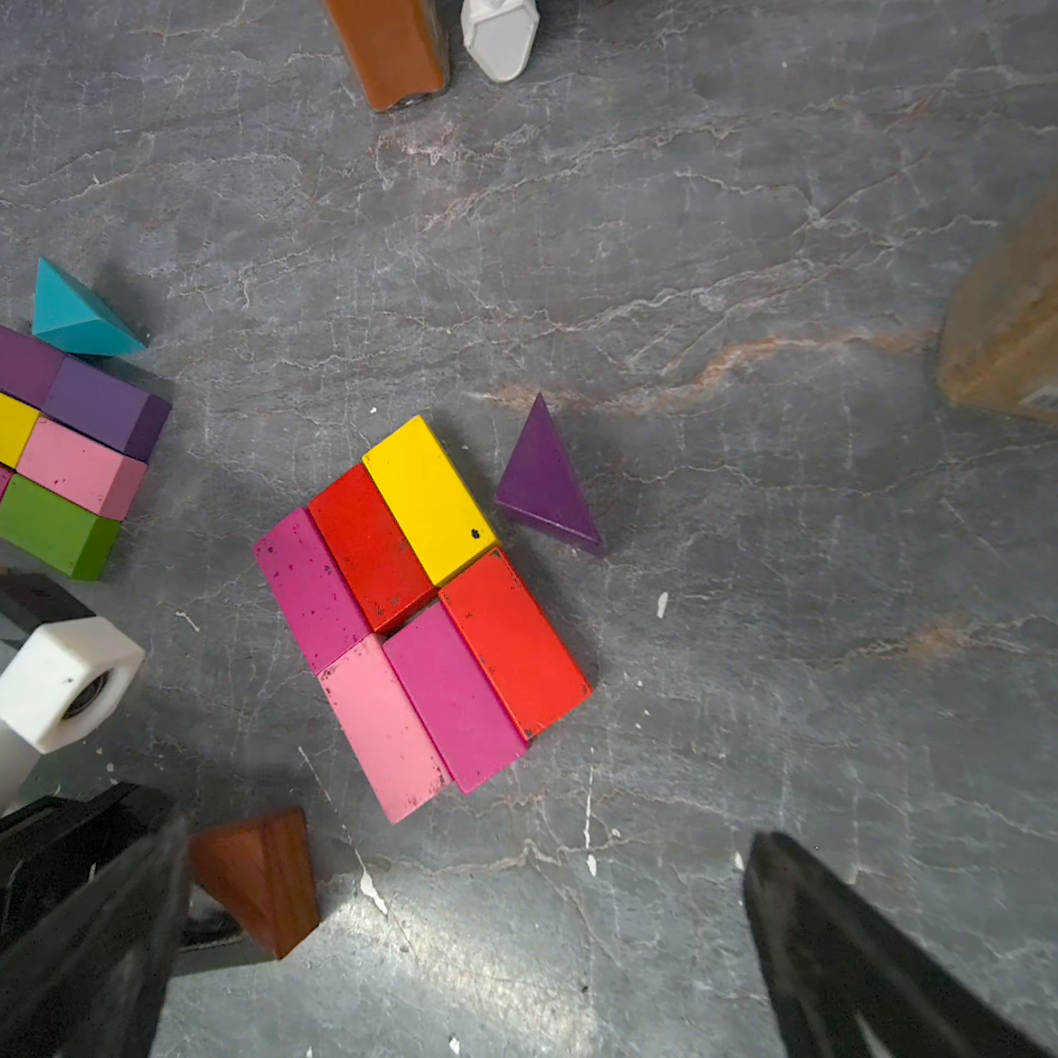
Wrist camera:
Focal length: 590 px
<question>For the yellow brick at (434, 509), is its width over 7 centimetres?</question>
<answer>No</answer>
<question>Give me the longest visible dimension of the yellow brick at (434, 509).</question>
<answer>6.0 centimetres</answer>
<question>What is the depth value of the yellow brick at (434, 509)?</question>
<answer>23.5 centimetres</answer>
